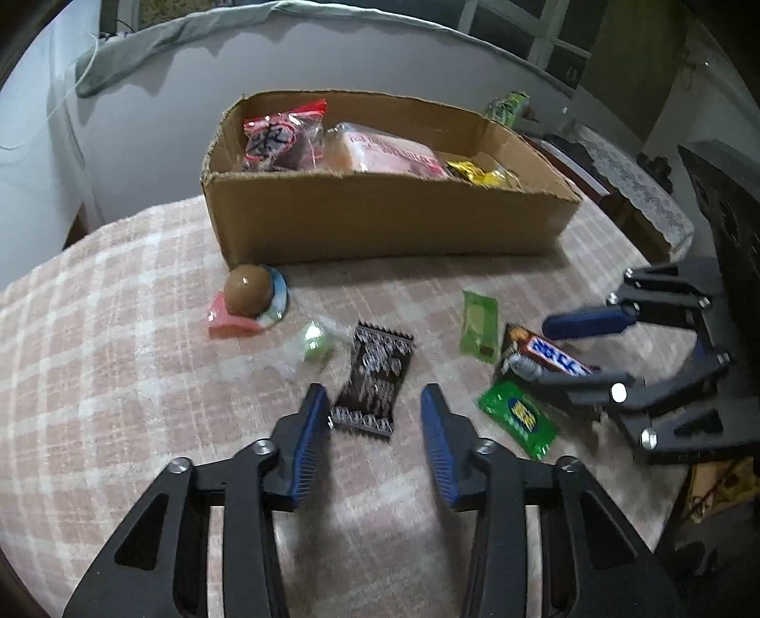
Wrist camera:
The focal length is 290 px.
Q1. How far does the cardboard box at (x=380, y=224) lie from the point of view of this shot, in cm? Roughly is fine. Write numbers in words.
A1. Fifteen centimetres.

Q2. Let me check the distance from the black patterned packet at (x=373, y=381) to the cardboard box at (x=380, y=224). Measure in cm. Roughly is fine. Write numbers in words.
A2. Eight centimetres.

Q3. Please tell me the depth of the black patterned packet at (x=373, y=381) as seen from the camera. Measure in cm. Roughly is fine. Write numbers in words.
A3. Thirteen centimetres.

